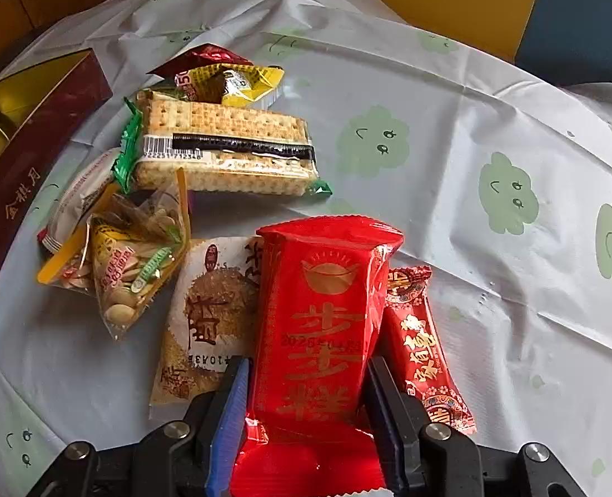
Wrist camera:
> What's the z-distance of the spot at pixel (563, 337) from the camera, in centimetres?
The depth is 14.2cm.
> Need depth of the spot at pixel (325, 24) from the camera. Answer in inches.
It's 10.8in away.
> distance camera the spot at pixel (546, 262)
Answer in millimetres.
162mm.
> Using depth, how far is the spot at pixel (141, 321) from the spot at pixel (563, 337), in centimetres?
About 22.1cm.
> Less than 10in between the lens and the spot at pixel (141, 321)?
Yes
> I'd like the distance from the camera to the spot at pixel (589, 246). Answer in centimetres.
About 16.7cm.
